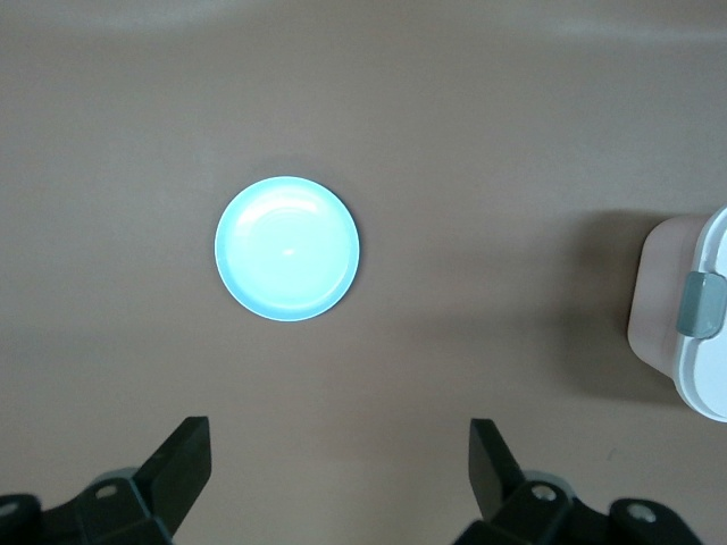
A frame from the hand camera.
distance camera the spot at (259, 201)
57.0 cm

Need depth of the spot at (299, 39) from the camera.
55.4 cm

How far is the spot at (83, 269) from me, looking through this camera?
59.0 cm

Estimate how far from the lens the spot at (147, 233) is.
58.4 cm

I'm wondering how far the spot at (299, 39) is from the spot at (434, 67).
17.5 cm

